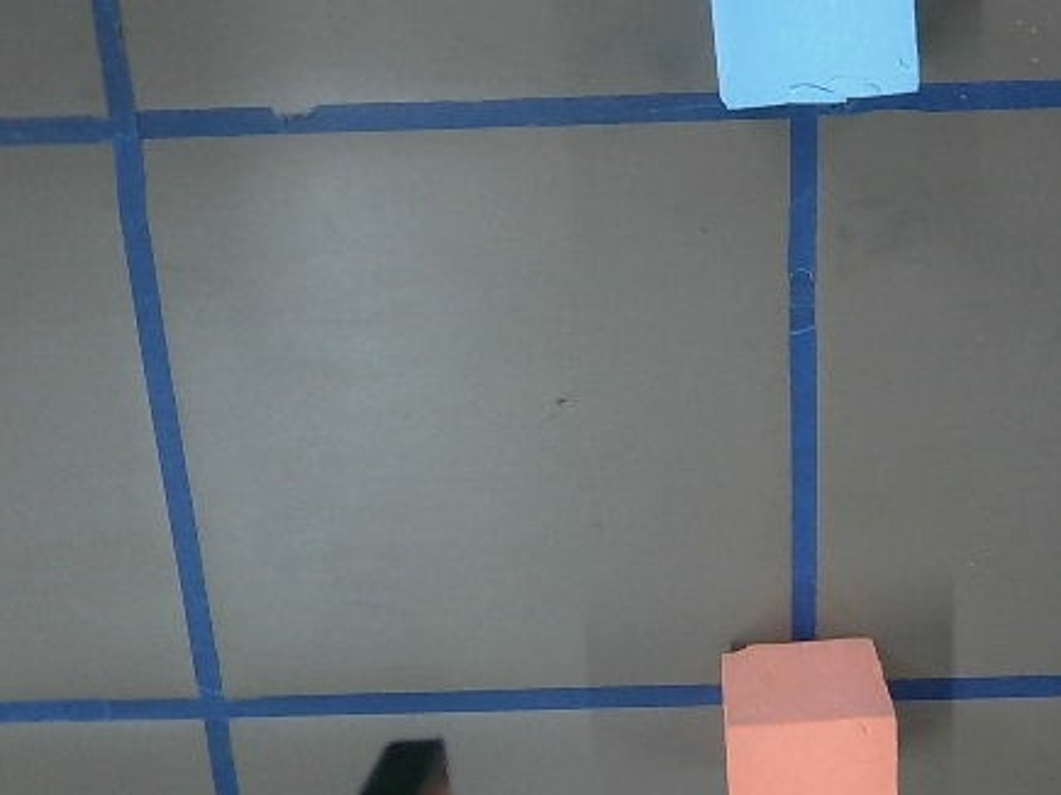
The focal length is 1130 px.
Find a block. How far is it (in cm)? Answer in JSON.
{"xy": [808, 705], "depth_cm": 41.2}
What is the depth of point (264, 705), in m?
0.47
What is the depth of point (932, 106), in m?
0.41
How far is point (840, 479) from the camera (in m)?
0.44
